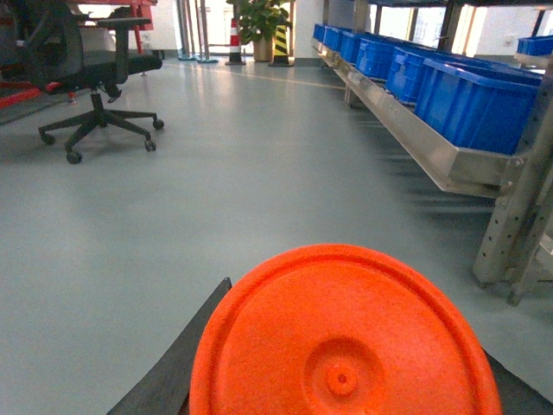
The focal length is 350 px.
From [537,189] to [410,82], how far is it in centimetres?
61.9

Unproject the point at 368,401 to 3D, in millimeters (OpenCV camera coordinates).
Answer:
(16, 34, 63)

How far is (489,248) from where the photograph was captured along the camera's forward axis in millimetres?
883

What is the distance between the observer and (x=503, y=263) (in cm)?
89.7

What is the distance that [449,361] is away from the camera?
6.4 cm

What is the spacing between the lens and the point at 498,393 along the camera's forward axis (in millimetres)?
62

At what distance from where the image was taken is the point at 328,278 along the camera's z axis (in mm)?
68

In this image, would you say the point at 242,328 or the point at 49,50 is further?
the point at 49,50

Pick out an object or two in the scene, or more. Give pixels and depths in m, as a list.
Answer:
- orange round lid (346, 345): 0.066 m

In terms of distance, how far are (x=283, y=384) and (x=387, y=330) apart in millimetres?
22

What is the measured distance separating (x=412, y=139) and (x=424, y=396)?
107.5cm

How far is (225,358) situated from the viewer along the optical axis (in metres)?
0.065

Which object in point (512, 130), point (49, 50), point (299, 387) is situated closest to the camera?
point (299, 387)

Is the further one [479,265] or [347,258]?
[479,265]

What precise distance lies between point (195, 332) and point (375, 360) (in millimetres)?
36

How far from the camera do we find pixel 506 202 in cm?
81.1

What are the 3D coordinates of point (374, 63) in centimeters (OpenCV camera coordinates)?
(44.2, -70.7, 160.2)

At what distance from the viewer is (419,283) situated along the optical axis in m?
0.068
